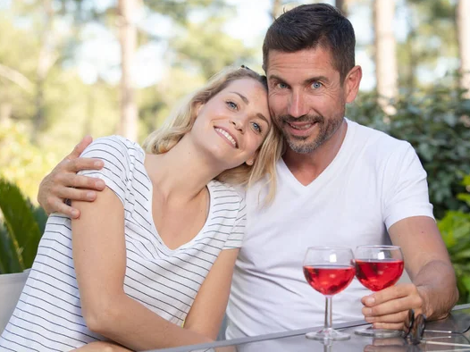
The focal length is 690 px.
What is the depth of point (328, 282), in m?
1.899
